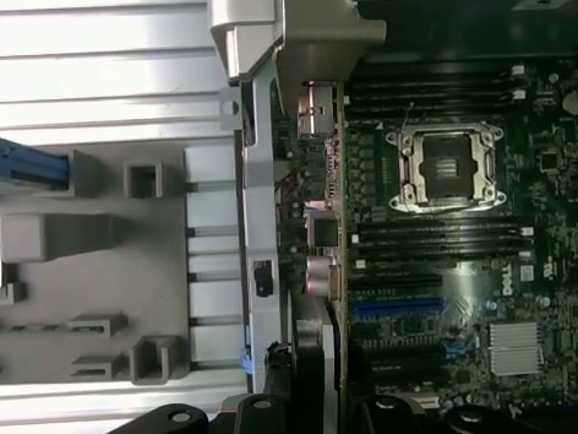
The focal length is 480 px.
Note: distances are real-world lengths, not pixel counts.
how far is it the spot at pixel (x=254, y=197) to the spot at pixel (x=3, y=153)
approximately 0.162 metres

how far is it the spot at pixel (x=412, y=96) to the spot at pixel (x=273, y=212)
approximately 0.214 metres

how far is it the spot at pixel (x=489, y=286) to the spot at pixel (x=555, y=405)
approximately 0.122 metres

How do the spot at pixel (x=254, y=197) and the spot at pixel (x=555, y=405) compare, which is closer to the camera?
the spot at pixel (x=254, y=197)

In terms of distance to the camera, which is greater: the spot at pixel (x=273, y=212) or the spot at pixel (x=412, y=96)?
the spot at pixel (x=412, y=96)

